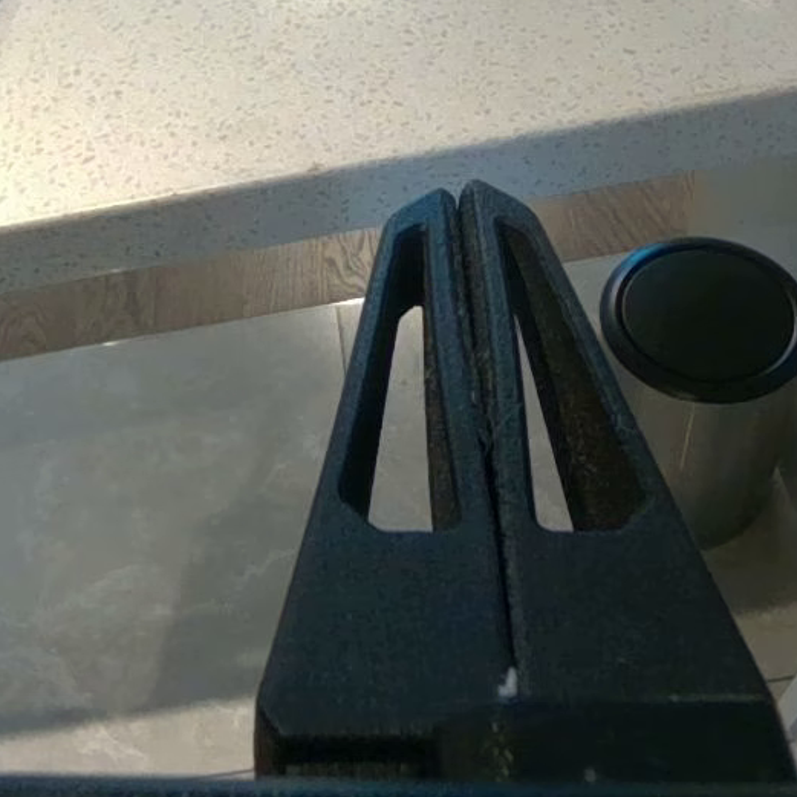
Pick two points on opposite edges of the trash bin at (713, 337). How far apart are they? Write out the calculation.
Real span ≈ 26.4 cm
Edges: (671, 242), (773, 471)
Apparent span = √((773 − 671)² + (471 − 242)²) = 251 px
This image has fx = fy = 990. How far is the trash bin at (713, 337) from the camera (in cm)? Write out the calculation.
Depth = focal length × real span ÷ apparent span = 990 × 26.4 ÷ 251 = 104.1 cm
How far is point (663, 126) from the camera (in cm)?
39.6
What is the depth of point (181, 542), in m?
1.193
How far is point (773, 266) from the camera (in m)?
0.990
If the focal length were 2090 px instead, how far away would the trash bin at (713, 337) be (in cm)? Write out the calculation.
Depth = focal length × real span ÷ apparent span = 2090 × 26.4 ÷ 251 = 219.8 cm
